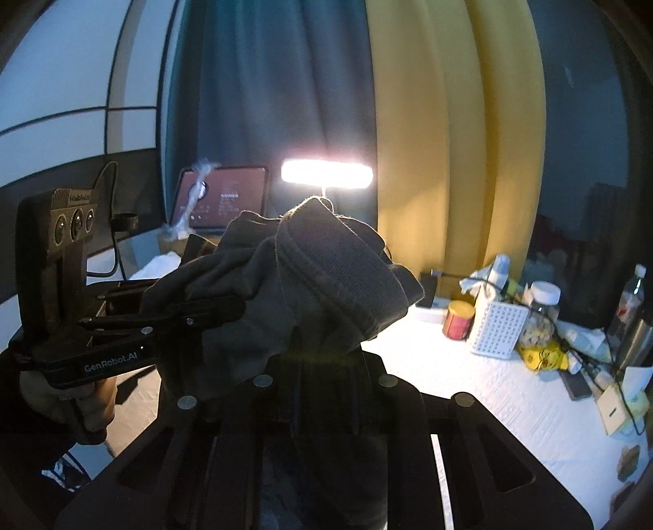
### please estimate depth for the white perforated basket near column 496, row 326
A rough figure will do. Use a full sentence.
From where the picture was taken, the white perforated basket near column 496, row 326 is about 350 mm away.

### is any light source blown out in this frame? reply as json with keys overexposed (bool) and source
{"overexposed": true, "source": "lamp"}

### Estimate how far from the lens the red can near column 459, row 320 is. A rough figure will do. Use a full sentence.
From the lens, the red can near column 459, row 320 is about 414 mm away.

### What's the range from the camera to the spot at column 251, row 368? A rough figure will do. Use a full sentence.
In camera coordinates, the spot at column 251, row 368 has a depth of 126 mm.

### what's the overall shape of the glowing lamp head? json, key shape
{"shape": "elongated bar with rounded ends"}

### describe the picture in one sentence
A black gripper holds up a bunched dark grey cloth over a white table with a lit lamp, a white basket and assorted clutter, with blue and yellow curtains behind.

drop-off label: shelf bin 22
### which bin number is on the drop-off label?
bin 22

